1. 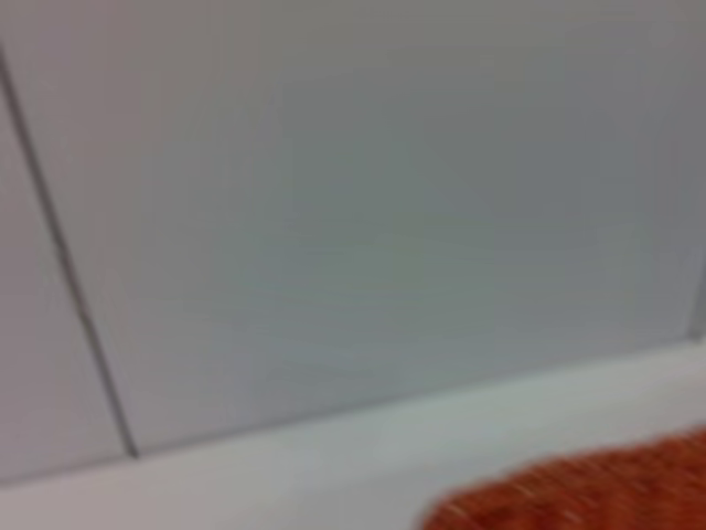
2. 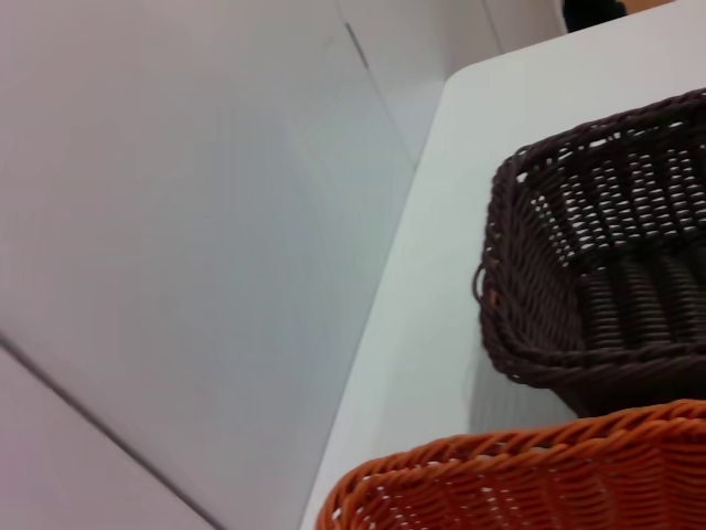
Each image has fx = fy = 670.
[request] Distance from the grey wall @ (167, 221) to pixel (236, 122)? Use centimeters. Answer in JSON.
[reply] {"answer_cm": 10.6}
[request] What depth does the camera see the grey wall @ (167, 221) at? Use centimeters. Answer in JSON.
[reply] {"answer_cm": 40.1}
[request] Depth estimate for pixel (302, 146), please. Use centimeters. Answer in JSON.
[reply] {"answer_cm": 54.1}
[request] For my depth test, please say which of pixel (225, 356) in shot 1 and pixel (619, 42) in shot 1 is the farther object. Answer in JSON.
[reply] {"answer": "pixel (225, 356) in shot 1"}
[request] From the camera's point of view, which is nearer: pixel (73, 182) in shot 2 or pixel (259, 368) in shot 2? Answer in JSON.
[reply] {"answer": "pixel (73, 182) in shot 2"}
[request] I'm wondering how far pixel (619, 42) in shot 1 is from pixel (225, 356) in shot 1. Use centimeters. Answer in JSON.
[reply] {"answer_cm": 31.0}
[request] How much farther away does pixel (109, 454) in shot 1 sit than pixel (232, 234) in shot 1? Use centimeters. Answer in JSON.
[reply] {"answer_cm": 8.0}
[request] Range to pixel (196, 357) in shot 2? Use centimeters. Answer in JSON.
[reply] {"answer_cm": 40.6}
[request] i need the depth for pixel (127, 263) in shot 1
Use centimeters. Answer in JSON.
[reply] {"answer_cm": 39.3}
